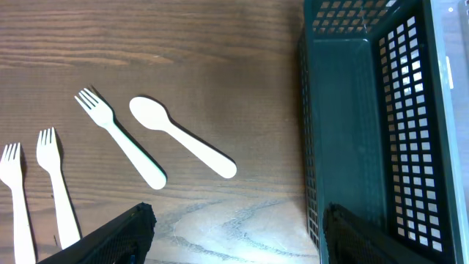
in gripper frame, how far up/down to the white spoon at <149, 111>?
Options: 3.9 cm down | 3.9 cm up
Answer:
3.9 cm down
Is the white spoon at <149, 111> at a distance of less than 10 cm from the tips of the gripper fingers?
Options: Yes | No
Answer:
No
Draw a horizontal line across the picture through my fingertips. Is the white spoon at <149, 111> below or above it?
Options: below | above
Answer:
above
